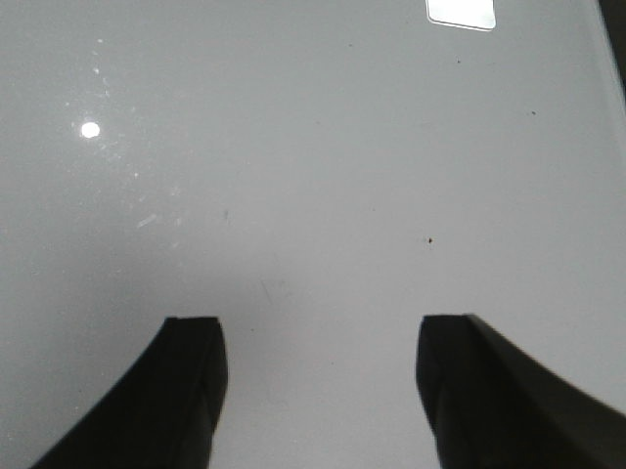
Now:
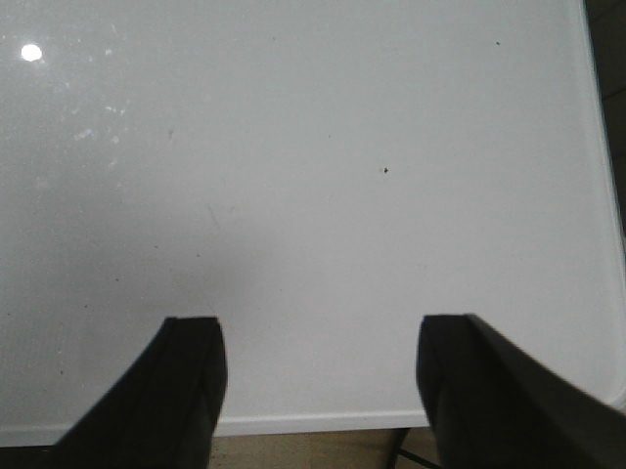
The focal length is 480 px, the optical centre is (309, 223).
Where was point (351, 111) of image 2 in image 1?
[393, 185]
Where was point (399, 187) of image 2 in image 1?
[444, 256]
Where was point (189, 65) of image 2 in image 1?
[242, 152]
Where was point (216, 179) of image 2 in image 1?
[268, 255]
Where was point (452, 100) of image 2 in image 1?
[492, 169]
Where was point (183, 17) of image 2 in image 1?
[236, 109]
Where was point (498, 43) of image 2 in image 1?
[533, 113]
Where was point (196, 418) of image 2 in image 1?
on the gripper
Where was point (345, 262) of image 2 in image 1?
[395, 333]
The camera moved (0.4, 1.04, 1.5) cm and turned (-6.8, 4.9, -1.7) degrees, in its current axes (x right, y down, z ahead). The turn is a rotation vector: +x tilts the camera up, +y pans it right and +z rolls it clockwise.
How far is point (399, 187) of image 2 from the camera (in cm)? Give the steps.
Same point in image 1: (444, 256)
Lens distortion: small
Corrected for the turn = (444, 256) rotated by (6.8, -4.9, 1.7) degrees = (400, 202)
Shift in y = 202 - 187 = 15 px
Pixels from centre = 202 - 223 = -21 px
Depth = (focal length · move down - pixels from centre · move ahead) / shift = (480 · 1.04 - (-21) · 1.5) / 15 = (499.2 - (-31.5)) / 15 = 530.7 / 15 = 35.4 cm
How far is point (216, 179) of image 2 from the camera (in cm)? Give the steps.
Same point in image 1: (268, 255)
Lens distortion: small
Corrected for the turn = (268, 255) rotated by (6.8, -4.9, 1.7) degrees = (226, 196)
Shift in y = 196 - 179 = 17 px
Pixels from centre = 196 - 223 = -27 px
Depth = (focal length · move down - pixels from centre · move ahead) / shift = (480 · 1.04 - (-27) · 1.5) / 17 = (499.2 - (-40.5)) / 17 = 539.7 / 17 = 31.7 cm
